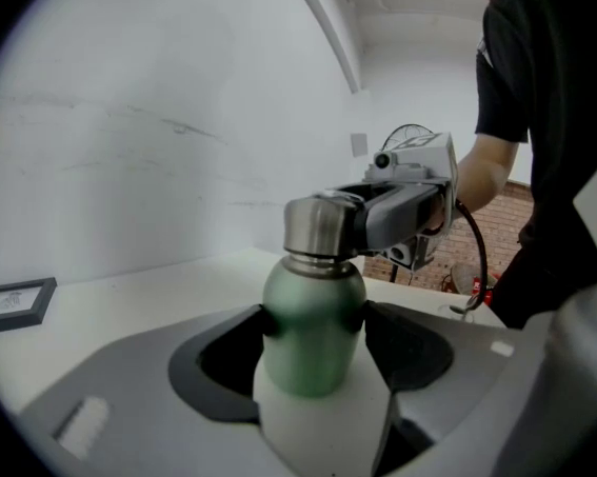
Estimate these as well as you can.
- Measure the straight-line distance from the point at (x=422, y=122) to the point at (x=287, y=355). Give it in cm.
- 185.2 centimeters
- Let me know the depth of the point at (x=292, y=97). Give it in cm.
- 48.6 centimeters
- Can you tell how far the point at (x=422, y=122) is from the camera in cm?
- 100.1 centimeters
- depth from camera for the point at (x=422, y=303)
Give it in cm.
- 22.1 centimeters
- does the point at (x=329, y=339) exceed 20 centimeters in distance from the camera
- no
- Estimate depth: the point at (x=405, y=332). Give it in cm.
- 6.7 centimeters
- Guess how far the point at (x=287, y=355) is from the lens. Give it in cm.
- 9.9 centimeters
